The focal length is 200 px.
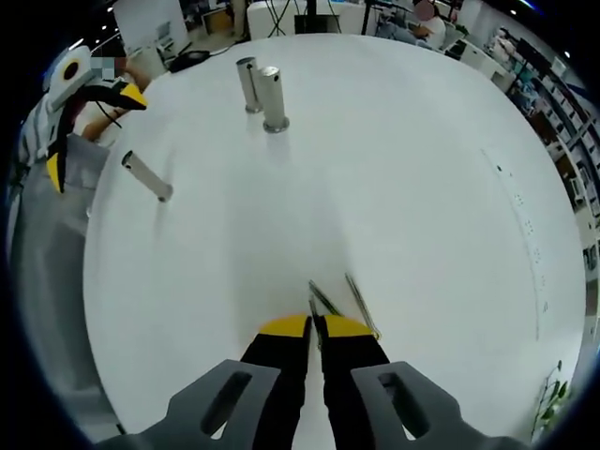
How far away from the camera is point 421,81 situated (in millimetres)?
235

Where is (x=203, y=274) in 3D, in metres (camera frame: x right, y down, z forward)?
(-0.078, 0.033, 0.130)

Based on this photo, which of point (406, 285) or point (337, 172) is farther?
point (337, 172)

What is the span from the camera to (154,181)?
12.8 cm

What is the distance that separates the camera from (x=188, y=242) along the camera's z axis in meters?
0.138

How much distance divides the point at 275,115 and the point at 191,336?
0.197 metres

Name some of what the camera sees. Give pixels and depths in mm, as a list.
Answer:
- cotter pin (323,300): 125 mm

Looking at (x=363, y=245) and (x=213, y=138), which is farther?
(x=213, y=138)

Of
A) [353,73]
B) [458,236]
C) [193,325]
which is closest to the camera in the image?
[193,325]

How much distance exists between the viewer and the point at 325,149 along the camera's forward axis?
0.168 metres

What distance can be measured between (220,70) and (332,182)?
31.2cm

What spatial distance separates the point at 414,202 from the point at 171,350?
0.777ft

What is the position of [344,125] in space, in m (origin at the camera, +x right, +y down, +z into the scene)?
(0.036, -0.105, 0.180)

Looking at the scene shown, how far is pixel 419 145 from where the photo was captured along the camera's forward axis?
17.4cm

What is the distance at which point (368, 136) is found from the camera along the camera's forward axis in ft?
0.573

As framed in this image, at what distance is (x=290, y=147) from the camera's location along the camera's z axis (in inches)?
6.63

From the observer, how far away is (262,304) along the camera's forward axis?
12.4 cm

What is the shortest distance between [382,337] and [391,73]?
365 millimetres
